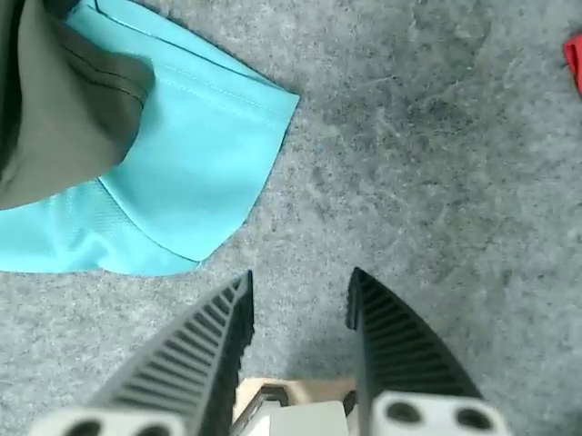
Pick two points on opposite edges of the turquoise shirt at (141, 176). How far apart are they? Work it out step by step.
Real size ~ 12.4 cm
Edges: (109, 270), (192, 32)
Size in the image = sqrt((192 - 109)**2 + (270 - 32)**2) = 252 px
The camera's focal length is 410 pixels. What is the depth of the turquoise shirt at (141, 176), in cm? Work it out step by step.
Depth = focal length * real size / size in the image = 410 * 12.4 / 252 = 20.2 cm
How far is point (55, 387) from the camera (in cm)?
24.4
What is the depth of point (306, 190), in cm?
21.6
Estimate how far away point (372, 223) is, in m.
0.221
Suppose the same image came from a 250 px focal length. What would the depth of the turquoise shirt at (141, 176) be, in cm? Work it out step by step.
Depth = focal length * real size / size in the image = 250 * 12.4 / 252 = 12.3 cm
